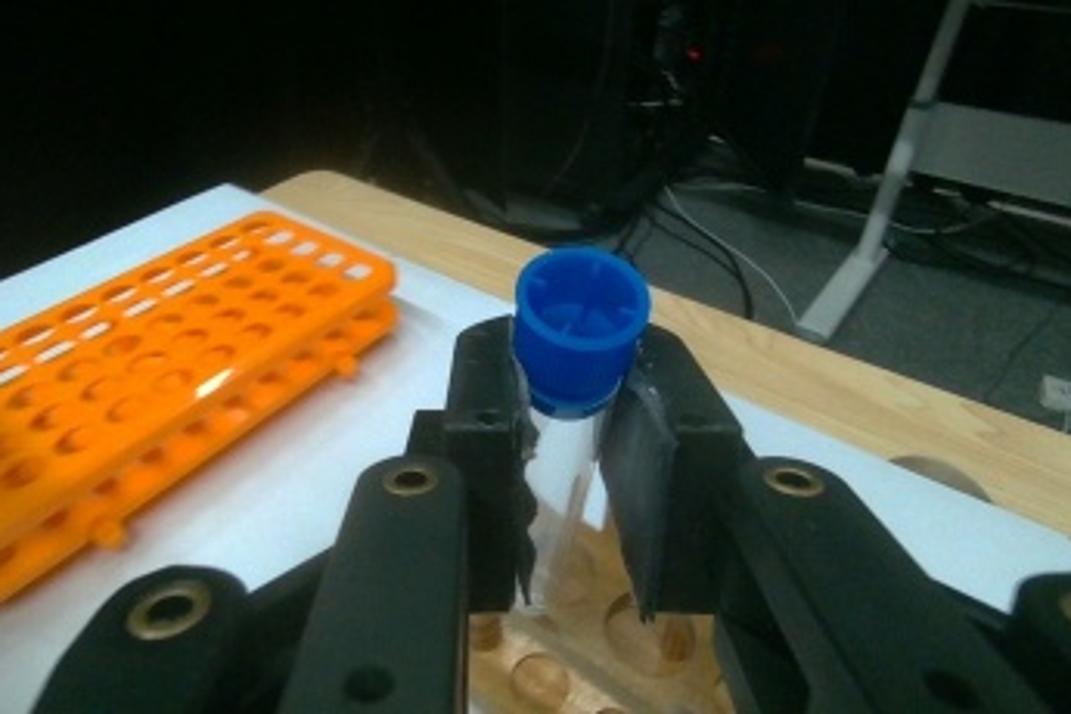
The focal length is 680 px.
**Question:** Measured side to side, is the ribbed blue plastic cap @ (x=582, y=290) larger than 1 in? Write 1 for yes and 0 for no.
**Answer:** 0

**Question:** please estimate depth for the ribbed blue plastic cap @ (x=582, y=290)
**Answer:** The depth is 0.074 m.

